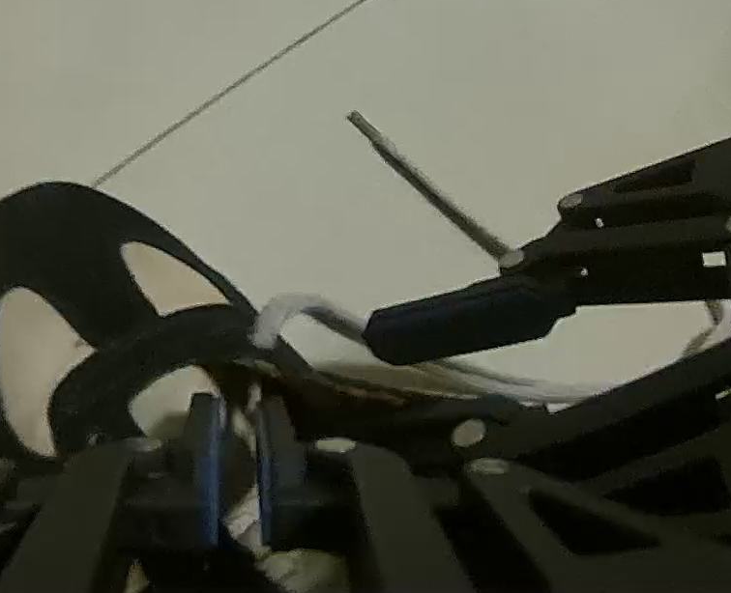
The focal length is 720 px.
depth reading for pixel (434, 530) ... 8.1 cm
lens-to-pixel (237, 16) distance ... 30.7 cm
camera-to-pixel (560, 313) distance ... 17.2 cm
